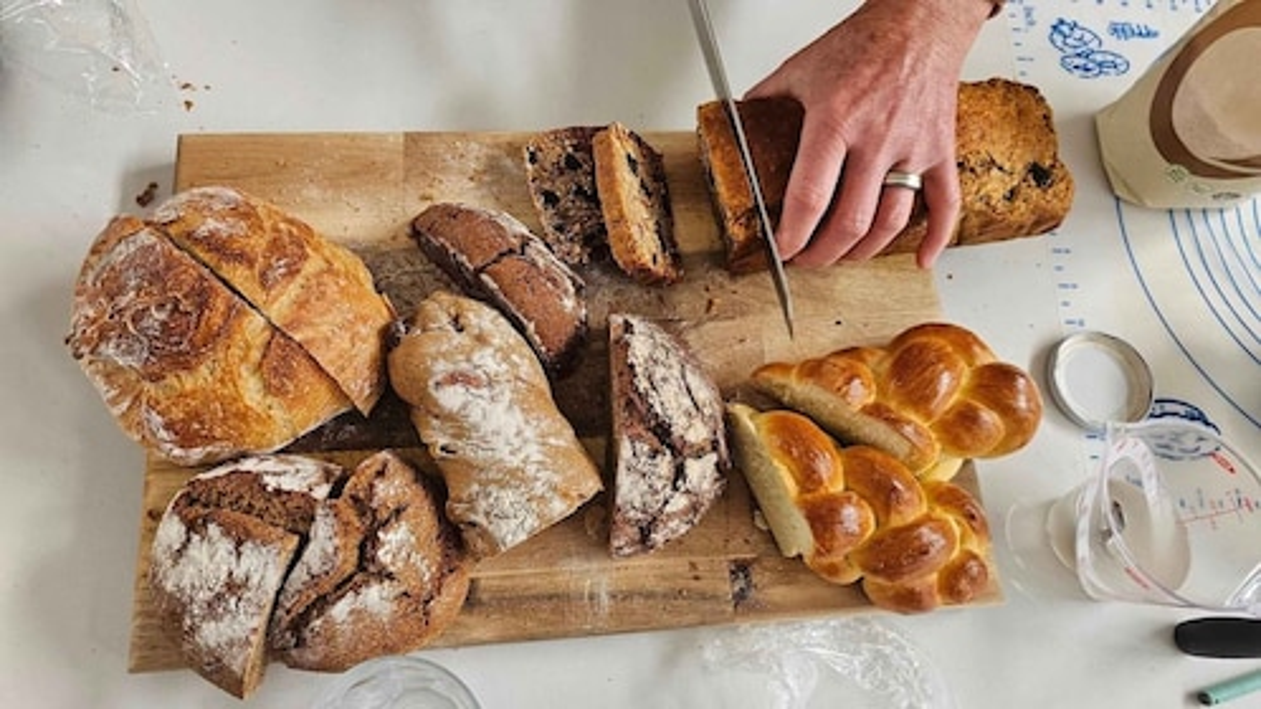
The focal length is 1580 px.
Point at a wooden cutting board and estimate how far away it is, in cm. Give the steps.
Pixel: (692, 307)
Endpoints: (175, 186), (996, 588)
Size in the image = √((996 - 175)² + (588 - 186)²) = 914 px
Actual size ≈ 53.9 cm
Depth = focal length · actual size / size in the image = 1580 · 53.9 / 914 = 93.2 cm
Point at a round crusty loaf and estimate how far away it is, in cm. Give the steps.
Pixel: (226, 327)
Endpoints: (74, 307), (383, 348)
Size in the image = √((383 - 74)² + (348 - 307)²) = 312 px
Actual size ≈ 16.3 cm
Depth = focal length · actual size / size in the image = 1580 · 16.3 / 312 = 82.5 cm
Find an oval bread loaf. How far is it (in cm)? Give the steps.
Pixel: (489, 424)
Endpoints: (429, 297), (540, 530)
Size in the image = √((540 - 429)² + (530 - 297)²) = 258 px
Actual size ≈ 13.6 cm
Depth = focal length · actual size / size in the image = 1580 · 13.6 / 258 = 83.3 cm
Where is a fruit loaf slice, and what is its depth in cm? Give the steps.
Pixel: (636, 206)
Endpoints: (614, 125), (662, 284)
Size in the image = √((662 - 614)² + (284 - 125)²) = 166 px
Actual size ≈ 9.8 cm
Depth = focal length · actual size / size in the image = 1580 · 9.8 / 166 = 93.3 cm
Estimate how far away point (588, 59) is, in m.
1.036
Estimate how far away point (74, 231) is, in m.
0.931
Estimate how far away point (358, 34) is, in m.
1.018
